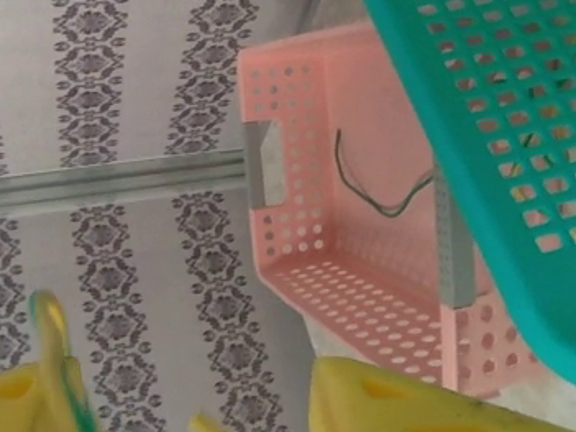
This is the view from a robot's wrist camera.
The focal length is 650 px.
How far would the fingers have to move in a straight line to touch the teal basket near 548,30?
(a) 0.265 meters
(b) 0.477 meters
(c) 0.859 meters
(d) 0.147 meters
(a) 0.265 meters
